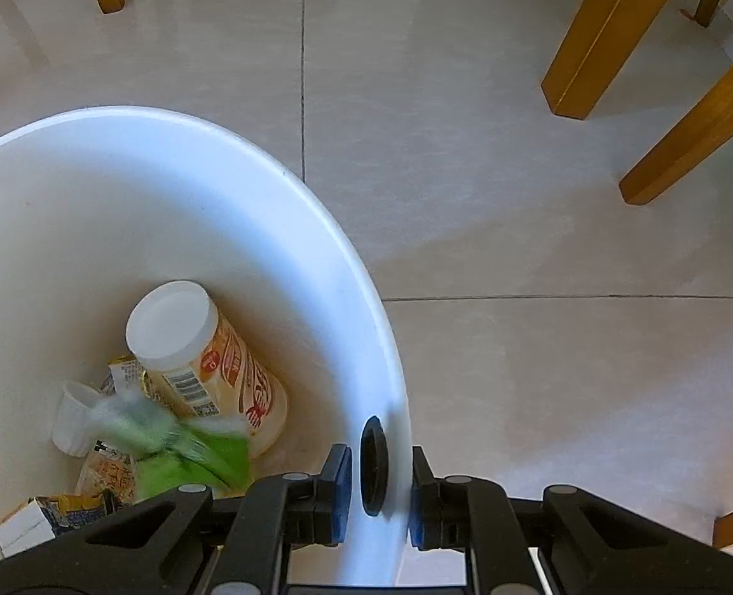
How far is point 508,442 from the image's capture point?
364mm

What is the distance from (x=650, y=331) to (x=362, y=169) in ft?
1.101

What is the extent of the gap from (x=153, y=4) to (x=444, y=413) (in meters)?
0.651

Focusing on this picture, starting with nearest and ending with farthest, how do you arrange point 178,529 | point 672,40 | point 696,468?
point 178,529
point 696,468
point 672,40

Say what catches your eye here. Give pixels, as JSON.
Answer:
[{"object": "bin", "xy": [330, 269]}]

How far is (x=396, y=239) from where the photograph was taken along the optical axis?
0.425 metres

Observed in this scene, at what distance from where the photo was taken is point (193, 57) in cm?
48.8

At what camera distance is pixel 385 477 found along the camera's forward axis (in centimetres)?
11.3

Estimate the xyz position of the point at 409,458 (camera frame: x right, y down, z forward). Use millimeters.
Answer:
(10, 38, 109)

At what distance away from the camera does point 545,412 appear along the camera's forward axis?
37.9 centimetres

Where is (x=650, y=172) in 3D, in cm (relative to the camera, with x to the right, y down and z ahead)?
(32.7, -15.7, 47.2)

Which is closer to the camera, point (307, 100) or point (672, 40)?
point (307, 100)

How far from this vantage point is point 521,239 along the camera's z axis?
17.45 inches

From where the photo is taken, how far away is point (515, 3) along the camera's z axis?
634 millimetres

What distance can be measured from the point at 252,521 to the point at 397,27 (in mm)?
624

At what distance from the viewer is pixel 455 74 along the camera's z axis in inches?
20.76

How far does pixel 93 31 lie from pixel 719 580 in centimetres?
75.0
